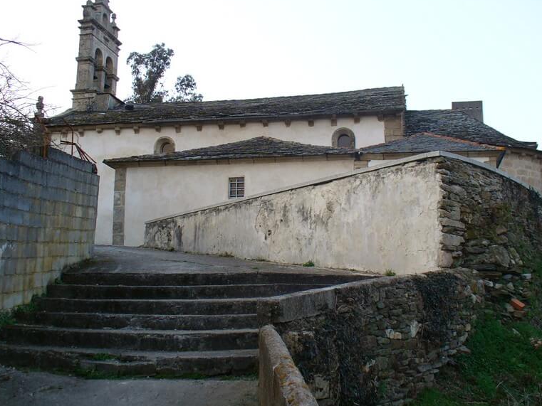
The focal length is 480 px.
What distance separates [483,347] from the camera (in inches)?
265

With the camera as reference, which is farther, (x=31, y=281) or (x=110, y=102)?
(x=110, y=102)

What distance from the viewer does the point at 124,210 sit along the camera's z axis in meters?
18.8

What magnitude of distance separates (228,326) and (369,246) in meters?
3.40

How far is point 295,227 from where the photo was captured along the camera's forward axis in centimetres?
1020

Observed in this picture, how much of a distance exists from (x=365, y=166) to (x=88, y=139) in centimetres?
1483

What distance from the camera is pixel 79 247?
8.12 m

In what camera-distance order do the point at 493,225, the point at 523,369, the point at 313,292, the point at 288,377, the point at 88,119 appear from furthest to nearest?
the point at 88,119 → the point at 493,225 → the point at 523,369 → the point at 313,292 → the point at 288,377

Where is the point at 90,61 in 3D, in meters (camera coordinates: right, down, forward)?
(-10.23, -8.03, 27.23)

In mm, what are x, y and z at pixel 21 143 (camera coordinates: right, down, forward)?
(-3279, -777, 6350)

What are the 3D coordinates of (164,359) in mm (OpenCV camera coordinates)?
(-1095, 1608, 4974)

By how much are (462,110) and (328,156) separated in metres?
11.2

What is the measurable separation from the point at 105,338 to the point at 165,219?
33.8ft

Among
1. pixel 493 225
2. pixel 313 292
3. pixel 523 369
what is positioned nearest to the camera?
pixel 313 292

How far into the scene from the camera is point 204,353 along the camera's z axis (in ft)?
17.0

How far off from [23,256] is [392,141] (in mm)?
14569

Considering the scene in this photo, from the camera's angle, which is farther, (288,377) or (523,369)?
(523,369)

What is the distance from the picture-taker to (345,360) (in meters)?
4.57

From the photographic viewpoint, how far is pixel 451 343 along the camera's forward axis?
636 cm

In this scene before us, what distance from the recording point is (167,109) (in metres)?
24.5

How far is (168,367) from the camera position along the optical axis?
16.2ft

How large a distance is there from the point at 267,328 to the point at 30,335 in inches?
142
